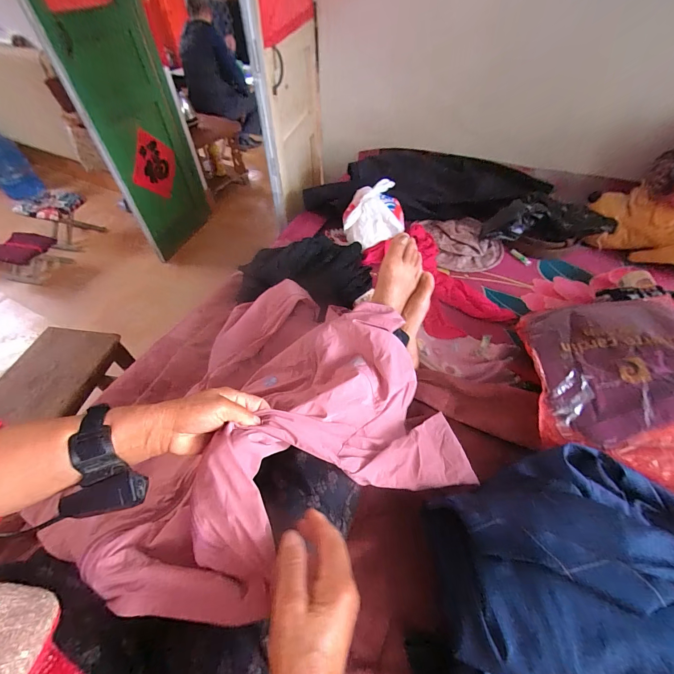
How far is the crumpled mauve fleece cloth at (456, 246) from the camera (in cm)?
96.9
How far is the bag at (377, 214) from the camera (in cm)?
95.3
